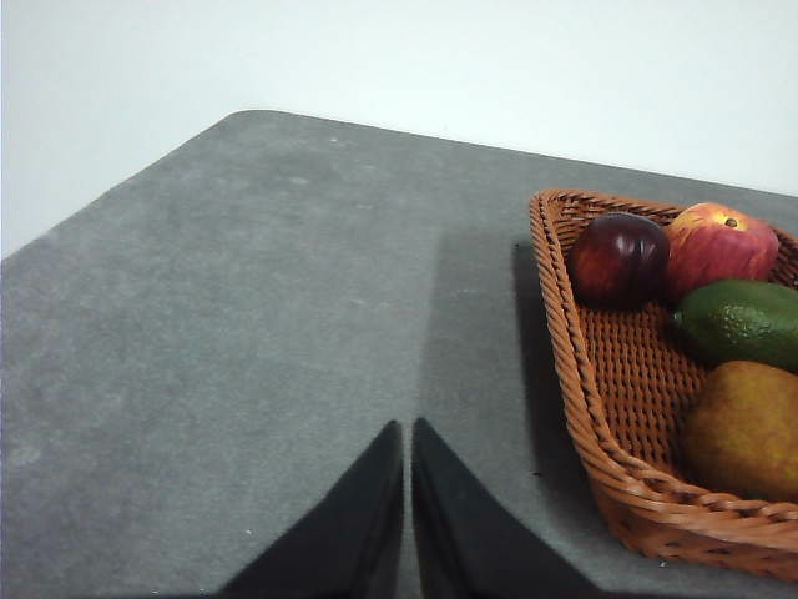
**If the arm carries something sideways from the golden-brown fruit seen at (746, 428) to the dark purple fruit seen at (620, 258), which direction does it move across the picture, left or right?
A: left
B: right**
A

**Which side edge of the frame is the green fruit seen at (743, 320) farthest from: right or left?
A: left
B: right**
A

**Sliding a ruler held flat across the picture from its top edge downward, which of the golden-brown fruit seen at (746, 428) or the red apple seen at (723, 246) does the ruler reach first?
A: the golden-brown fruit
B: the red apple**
B

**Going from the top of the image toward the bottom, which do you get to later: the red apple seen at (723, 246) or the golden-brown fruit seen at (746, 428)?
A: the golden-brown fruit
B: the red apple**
A

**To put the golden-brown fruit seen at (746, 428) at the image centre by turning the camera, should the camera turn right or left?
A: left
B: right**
B

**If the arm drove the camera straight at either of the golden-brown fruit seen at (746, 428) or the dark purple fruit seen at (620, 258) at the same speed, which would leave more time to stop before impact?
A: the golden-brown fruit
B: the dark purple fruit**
B

